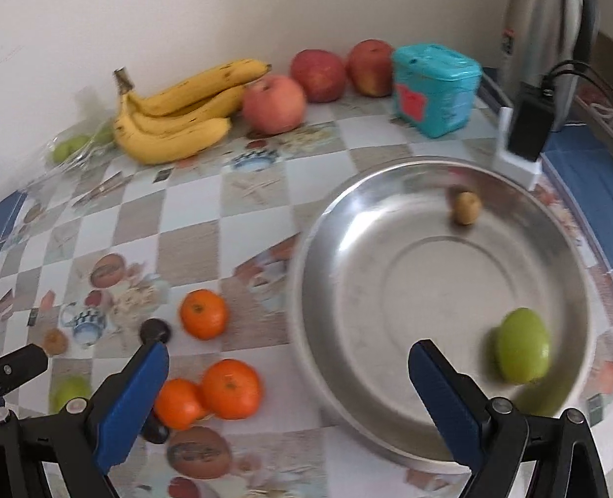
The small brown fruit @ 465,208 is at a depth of 22.2 cm.
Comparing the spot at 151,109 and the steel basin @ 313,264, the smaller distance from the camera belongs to the steel basin @ 313,264.
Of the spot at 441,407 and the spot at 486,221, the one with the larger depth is the spot at 486,221.
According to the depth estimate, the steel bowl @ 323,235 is 21.8 cm from the camera.
